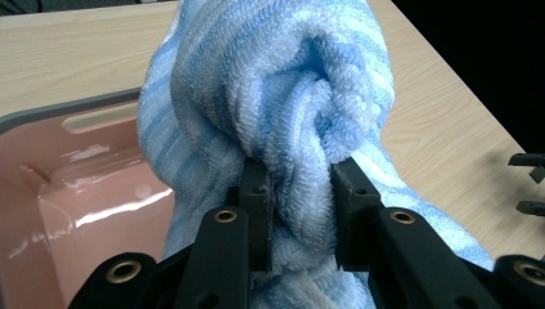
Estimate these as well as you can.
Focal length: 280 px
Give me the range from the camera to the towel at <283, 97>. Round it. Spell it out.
eight centimetres
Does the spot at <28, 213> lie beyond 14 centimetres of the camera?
yes
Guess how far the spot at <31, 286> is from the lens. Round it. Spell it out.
twenty-one centimetres
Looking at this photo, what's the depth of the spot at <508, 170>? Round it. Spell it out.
forty-eight centimetres
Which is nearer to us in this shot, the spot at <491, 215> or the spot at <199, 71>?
the spot at <199, 71>
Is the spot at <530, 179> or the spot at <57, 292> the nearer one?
the spot at <57, 292>
